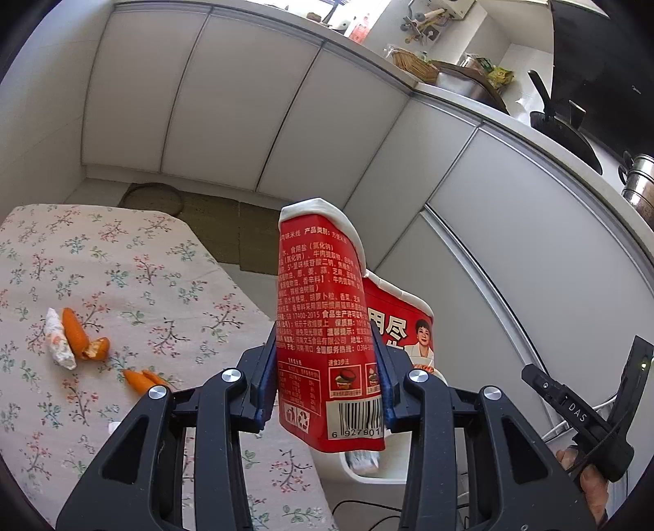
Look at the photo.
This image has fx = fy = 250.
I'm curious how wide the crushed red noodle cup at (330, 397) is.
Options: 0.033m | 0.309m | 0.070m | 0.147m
0.033m
